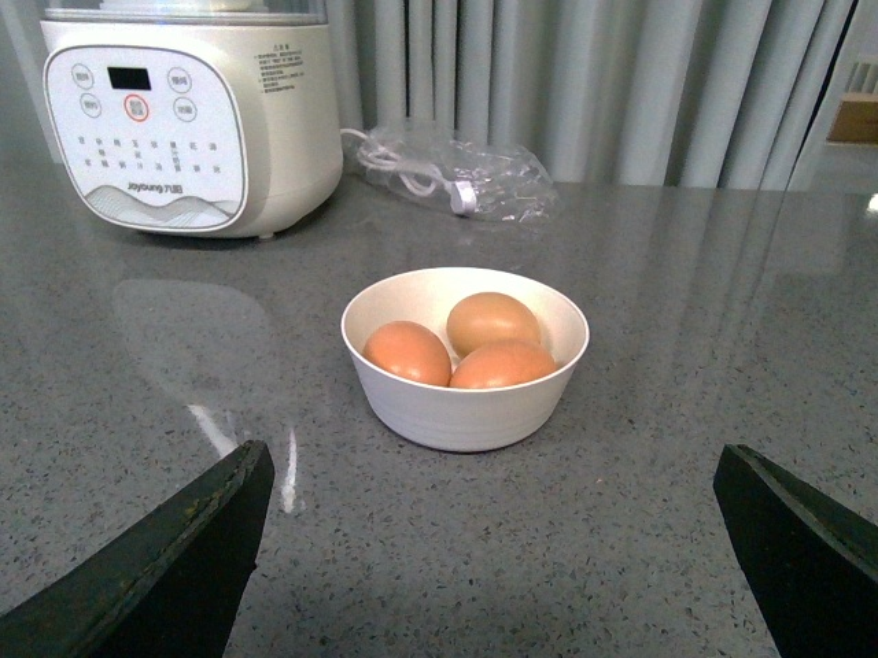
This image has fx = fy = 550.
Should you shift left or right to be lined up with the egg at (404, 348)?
left

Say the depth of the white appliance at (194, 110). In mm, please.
389

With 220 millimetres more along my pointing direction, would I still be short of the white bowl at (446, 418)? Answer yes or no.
No

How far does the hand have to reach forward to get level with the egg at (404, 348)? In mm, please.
143

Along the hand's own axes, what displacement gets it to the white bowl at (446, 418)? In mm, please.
6 left / 78 down / 108 forward

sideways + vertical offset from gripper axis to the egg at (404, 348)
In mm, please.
25 left / 64 down

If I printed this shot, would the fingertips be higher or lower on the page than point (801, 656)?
Higher

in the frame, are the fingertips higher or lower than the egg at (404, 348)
Lower

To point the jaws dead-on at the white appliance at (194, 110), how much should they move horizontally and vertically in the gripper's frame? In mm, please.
186 left / 15 up

